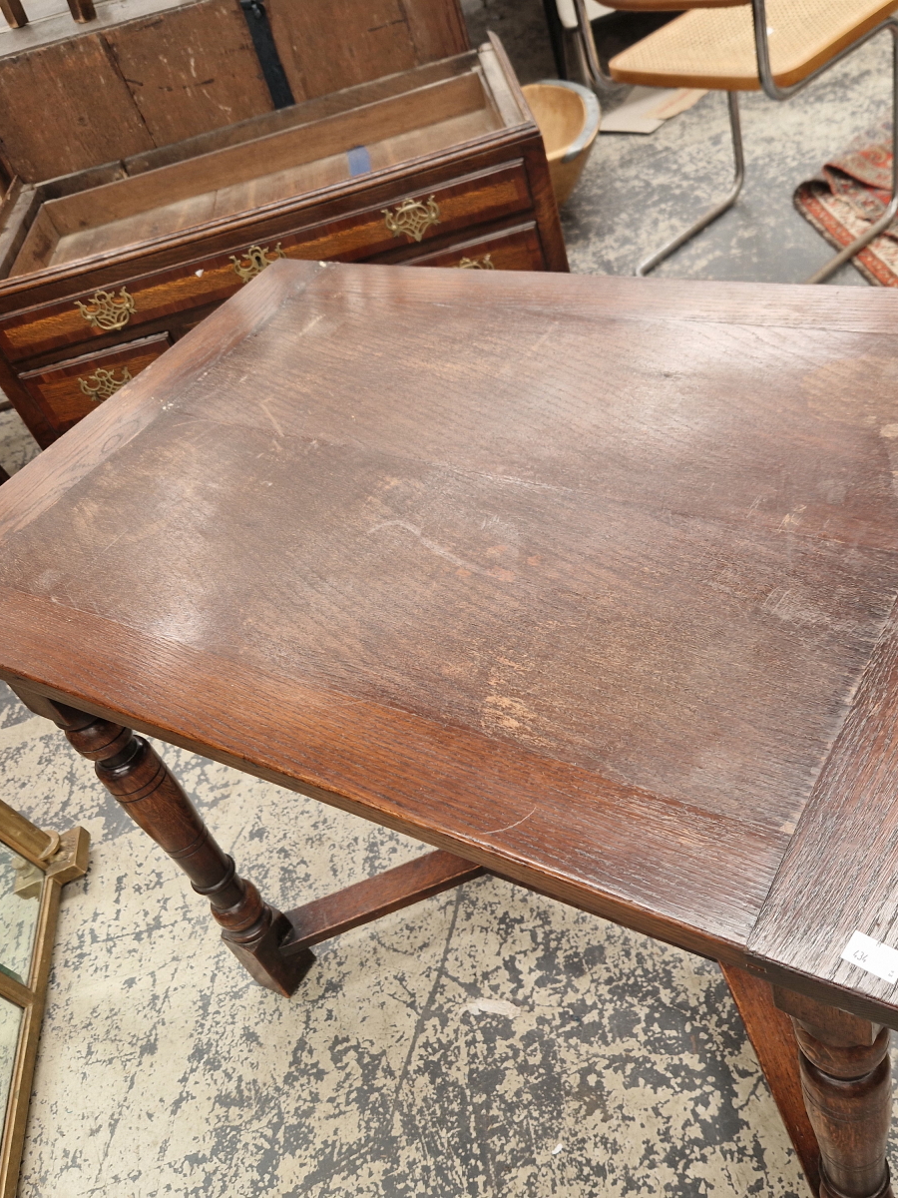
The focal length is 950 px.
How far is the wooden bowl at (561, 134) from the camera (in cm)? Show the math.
Opposite edges: (527, 84), (564, 203)
Actual size ~ 38.9 cm
Apparent size = sqrt((564 - 527)**2 + (203 - 84)**2) = 125 px
Depth = focal length * actual size / apparent size = 950 * 38.9 / 125 = 295.6 cm
